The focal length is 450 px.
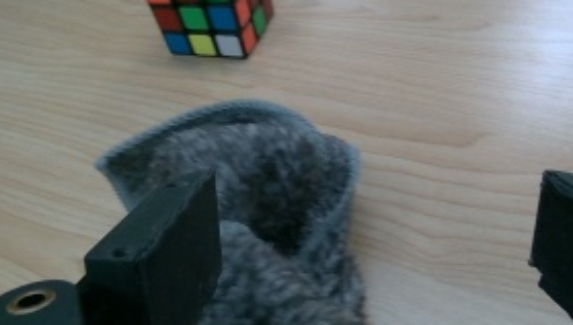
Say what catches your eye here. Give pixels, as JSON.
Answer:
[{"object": "grey fuzzy sock", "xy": [265, 262]}]

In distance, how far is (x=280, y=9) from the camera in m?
0.323

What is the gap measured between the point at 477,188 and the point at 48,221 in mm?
204

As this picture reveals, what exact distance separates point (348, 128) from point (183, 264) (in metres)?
0.164

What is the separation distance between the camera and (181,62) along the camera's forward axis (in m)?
0.299

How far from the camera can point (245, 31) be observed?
11.04 inches

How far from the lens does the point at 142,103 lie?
0.278m

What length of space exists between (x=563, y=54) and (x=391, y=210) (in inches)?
5.79

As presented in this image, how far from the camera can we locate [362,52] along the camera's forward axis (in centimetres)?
27.3

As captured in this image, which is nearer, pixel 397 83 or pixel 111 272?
pixel 111 272

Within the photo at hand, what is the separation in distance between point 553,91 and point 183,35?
0.723 ft

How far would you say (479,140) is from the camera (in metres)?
0.211

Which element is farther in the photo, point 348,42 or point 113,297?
point 348,42

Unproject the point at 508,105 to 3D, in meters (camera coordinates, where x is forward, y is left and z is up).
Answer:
(0.221, -0.116, 0.030)

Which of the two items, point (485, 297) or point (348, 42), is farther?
point (348, 42)

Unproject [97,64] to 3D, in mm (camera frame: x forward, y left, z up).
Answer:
(315, 125, 65)

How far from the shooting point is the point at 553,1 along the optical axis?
27.4 cm

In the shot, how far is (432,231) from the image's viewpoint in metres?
0.184
